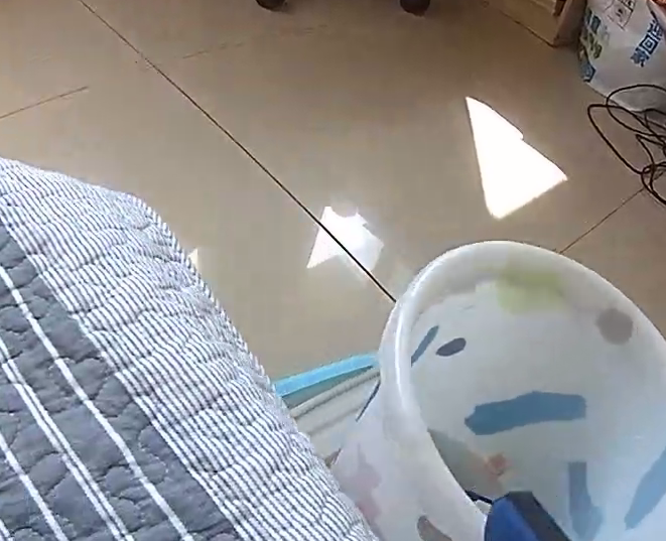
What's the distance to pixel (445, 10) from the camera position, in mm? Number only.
1280

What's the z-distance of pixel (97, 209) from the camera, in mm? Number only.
334

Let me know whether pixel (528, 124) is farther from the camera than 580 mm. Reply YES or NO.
YES

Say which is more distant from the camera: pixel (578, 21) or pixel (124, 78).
pixel (578, 21)

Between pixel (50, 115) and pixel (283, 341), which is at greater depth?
pixel (50, 115)

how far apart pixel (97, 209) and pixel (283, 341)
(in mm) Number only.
332

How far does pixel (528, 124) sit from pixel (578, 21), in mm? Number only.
479

